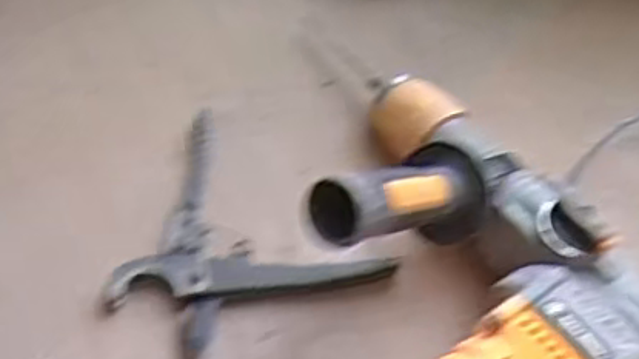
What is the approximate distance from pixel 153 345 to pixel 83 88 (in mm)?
198

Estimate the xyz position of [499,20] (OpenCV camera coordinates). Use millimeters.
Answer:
(149, -132, 762)

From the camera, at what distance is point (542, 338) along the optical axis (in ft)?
1.731

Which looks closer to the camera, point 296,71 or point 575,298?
point 575,298

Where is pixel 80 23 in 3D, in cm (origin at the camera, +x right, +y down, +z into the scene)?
(-18.1, -11.8, 68.7)

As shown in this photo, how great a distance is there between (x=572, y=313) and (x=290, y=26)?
0.321 m

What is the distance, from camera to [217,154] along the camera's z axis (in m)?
0.656

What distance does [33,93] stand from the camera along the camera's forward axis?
640 mm

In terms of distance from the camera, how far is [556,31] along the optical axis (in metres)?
0.768

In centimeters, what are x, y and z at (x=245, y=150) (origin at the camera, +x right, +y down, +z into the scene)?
(-5.4, -2.1, 66.3)

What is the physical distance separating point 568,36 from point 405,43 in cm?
14.3

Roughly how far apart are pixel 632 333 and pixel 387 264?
6.42 inches

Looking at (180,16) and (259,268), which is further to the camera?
(180,16)

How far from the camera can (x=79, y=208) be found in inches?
24.26

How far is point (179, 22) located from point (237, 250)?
0.658 ft

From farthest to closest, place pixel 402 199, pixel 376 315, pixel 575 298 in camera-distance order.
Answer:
1. pixel 376 315
2. pixel 575 298
3. pixel 402 199

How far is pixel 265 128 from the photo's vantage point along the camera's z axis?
675mm

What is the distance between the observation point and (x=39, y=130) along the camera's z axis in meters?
0.628

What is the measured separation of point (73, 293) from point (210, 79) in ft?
0.642

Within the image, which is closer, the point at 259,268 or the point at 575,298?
the point at 575,298

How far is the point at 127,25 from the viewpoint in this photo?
2.285 feet

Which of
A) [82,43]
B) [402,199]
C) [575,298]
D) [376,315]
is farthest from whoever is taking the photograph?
[82,43]

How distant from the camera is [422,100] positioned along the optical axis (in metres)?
0.649
